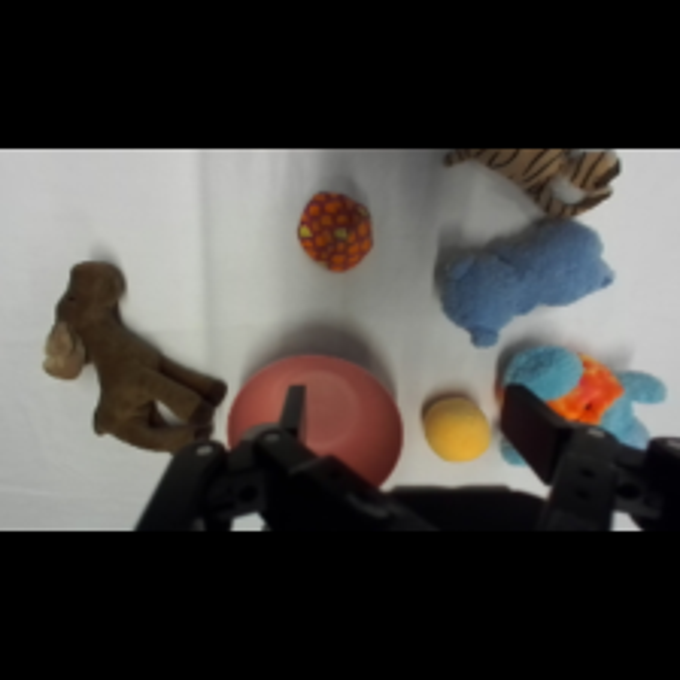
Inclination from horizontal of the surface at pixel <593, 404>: 7°
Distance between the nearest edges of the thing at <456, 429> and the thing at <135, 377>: 0.220 m
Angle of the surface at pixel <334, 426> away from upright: 89°
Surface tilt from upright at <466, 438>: 80°
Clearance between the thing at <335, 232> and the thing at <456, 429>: 0.170 m
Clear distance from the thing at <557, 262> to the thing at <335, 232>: 0.067 m
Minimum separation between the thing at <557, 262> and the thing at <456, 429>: 0.081 m
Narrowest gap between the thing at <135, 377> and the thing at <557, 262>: 0.243 m
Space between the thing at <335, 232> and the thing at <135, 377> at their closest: 0.168 m
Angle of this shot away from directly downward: 17°
